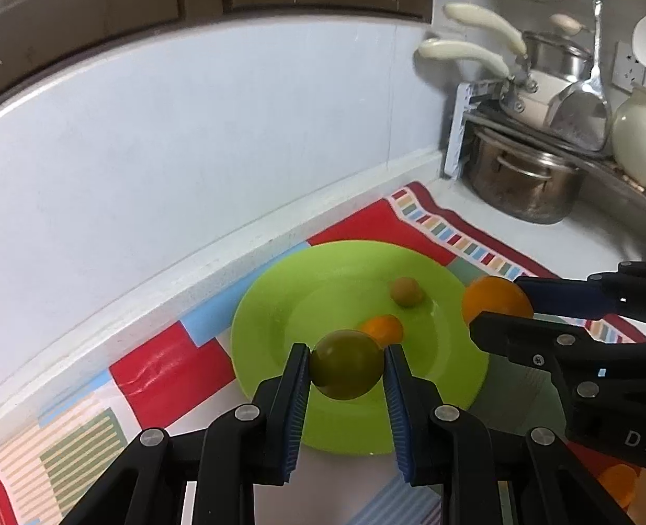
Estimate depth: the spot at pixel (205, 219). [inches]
That's 10.7in.
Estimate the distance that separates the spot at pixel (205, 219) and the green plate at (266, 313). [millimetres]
Close to 100mm.
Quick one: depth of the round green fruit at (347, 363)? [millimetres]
It's about 108mm away.
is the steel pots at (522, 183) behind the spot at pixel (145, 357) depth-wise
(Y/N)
Y
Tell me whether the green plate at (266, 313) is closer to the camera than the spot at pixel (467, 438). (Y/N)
N
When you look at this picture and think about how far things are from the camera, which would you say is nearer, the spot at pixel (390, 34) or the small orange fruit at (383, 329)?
Should be the small orange fruit at (383, 329).
